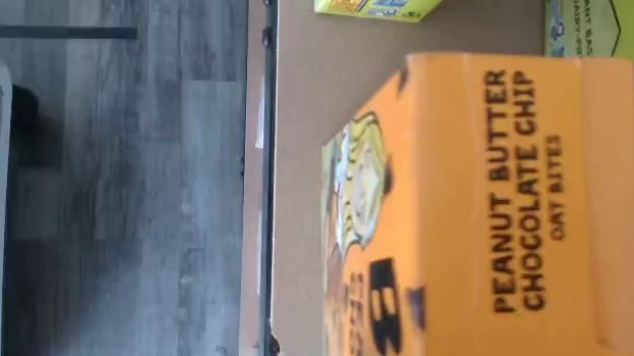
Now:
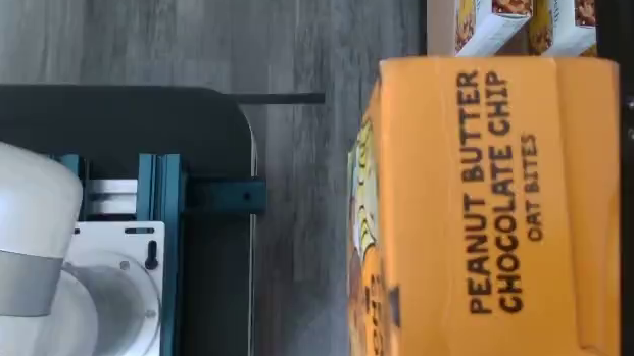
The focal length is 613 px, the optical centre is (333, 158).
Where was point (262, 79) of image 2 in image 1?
[63, 9]
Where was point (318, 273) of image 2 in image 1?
[123, 229]
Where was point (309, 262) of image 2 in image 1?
[114, 217]
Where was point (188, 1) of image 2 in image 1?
out of view
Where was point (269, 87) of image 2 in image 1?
[70, 18]
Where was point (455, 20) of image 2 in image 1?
out of view
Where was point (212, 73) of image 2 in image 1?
[3, 0]
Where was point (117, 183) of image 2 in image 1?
out of view
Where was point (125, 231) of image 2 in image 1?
out of view
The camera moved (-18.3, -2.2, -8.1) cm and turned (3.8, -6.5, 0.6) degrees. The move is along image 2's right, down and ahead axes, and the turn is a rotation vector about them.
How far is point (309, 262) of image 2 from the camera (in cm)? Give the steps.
In image 1: (114, 217)
Lens distortion: small
With the camera's turn undone = (114, 217) rotated by (-3.8, 6.5, -0.6) degrees = (189, 258)
Parallax in x = 189 − 309 = -120 px
Pixels from centre = 189 − 333 = -144 px
Depth = (focal length × move right − pixels from centre × move ahead) / parallax = (613 × (-18.3) − (-144) × (-8.1)) / (-120) = (-11217.9 − 1166.4) / (-120) = -12384.3 / (-120) = 103.2 cm
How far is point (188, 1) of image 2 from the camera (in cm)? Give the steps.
In image 1: out of view, so can't triangulate
Estimated depth ≈ 112.4 cm
